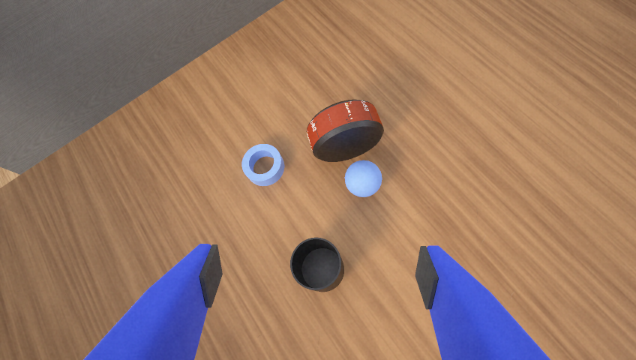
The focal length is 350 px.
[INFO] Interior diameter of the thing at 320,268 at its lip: 4.7 cm
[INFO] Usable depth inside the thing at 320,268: 5.3 cm
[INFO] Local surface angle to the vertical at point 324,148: 1°
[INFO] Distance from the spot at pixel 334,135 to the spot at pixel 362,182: 6.2 cm
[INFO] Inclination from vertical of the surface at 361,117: 64°
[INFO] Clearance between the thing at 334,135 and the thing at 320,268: 9.7 cm
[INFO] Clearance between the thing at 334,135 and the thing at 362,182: 1.5 cm
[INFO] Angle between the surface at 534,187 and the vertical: 90°
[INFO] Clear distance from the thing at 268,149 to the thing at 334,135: 4.3 cm
